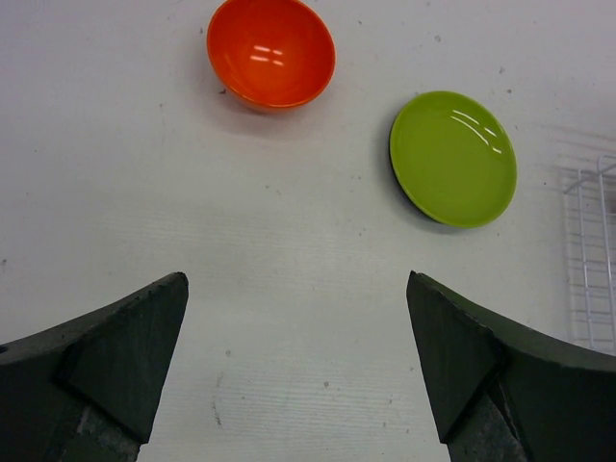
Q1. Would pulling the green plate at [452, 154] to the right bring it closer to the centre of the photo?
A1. no

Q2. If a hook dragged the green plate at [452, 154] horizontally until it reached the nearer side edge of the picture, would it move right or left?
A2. right

